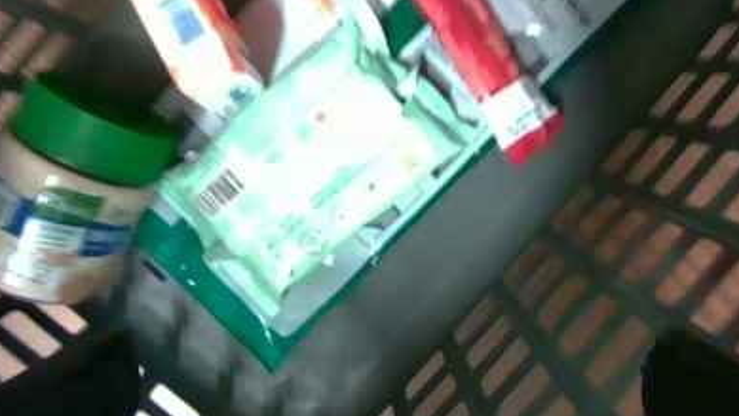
- Looking at this image, would you say the red package sits more than 20 inches from the gripper's fingertips in a direct line?
- no
- If the green lid were picked up and set down at the red package, which way would it have moved across the image: left or right?
- right
